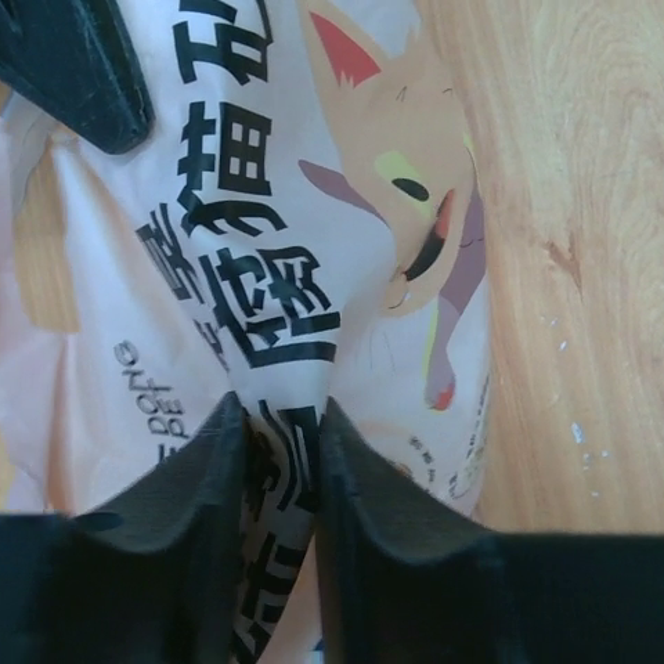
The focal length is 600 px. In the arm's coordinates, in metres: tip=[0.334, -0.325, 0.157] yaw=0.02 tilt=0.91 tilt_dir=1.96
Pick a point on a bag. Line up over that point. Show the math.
Bag: at (293, 201)
Going straight down, the gripper lands at: (410, 358)
Offset right in the image: about 0.010 m, after correcting for the viewing angle (in raw pixels, the point is left of the landing spot)
Offset up in the image: about 0.048 m
Image right, in the arm's axes = (cos(yaw), sin(yaw)) = (cos(0.02), sin(0.02)) = (1.000, 0.020)
Image up, in the arm's axes = (-sin(yaw), cos(yaw)) = (-0.020, 1.000)
Move = offset right * image right + offset up * image up = 0.010 * (1.000, 0.020) + 0.048 * (-0.020, 1.000) = (0.009, 0.048) m
New position = tip + move = (0.334, -0.325) + (0.009, 0.048) = (0.343, -0.277) m
Length of the move = sqrt(0.009^2 + 0.048^2) = 0.049 m
Already lined up (within 0.02 m)? 0.049 >= 0.02, so no
